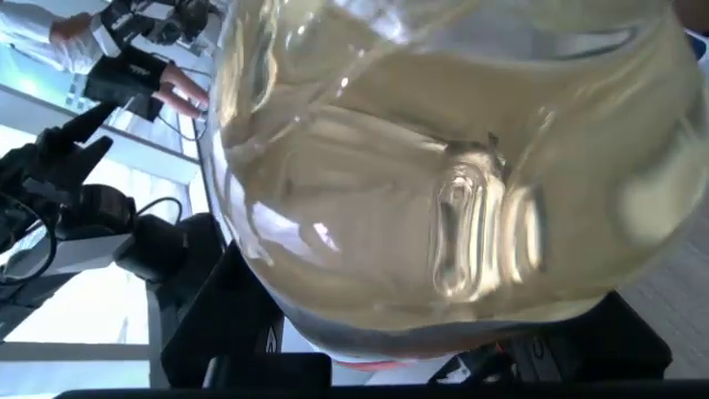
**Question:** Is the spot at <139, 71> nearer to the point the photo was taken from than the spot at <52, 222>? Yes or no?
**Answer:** No.

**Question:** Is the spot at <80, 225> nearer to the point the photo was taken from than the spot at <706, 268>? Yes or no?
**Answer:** No.

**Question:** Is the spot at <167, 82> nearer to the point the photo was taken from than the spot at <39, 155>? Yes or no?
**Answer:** No.

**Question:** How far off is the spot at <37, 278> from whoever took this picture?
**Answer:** 0.406 m.

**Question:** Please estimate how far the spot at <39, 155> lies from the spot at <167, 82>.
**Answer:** 1.406 m.

